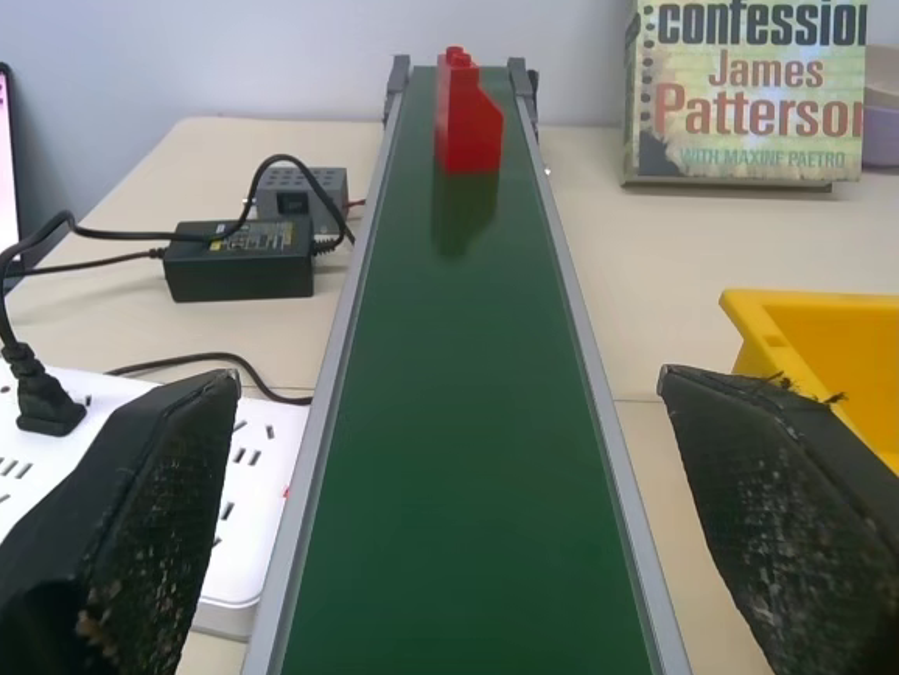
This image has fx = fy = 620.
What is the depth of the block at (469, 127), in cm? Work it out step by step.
True span ≈ 6.2 cm
Endpoints: (469, 56), (469, 171)
Apparent span = 171 - 56 = 115 px
Depth = focal length * true span / apparent span = 620 * 6.2 / 115 = 33.4 cm
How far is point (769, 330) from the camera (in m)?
0.22
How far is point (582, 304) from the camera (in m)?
0.25
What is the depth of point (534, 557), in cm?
15.9
